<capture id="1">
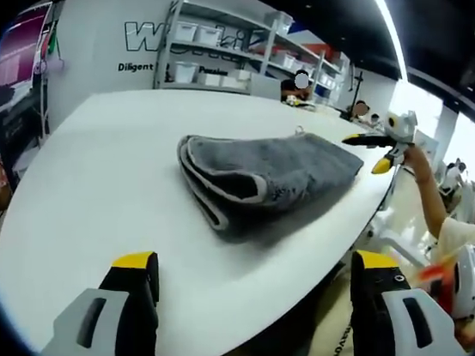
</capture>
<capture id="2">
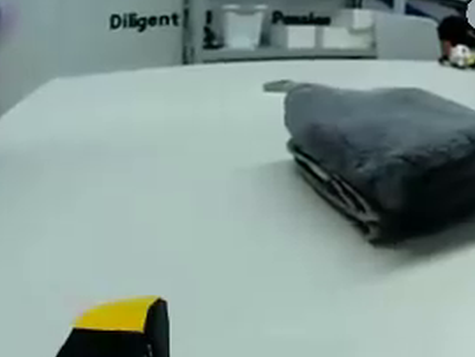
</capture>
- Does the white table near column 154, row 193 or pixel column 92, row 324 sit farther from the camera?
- the white table near column 154, row 193
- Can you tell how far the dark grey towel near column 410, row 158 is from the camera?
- 19.4 cm
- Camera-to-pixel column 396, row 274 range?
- 18.7 cm
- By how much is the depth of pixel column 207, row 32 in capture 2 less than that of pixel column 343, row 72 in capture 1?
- 133.1 cm
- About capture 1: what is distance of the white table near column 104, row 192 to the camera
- 17.1 cm
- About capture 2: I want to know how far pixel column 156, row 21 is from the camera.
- 256.6 cm
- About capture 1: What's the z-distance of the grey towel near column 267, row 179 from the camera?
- 13.2 cm
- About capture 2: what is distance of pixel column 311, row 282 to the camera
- 19.2 cm
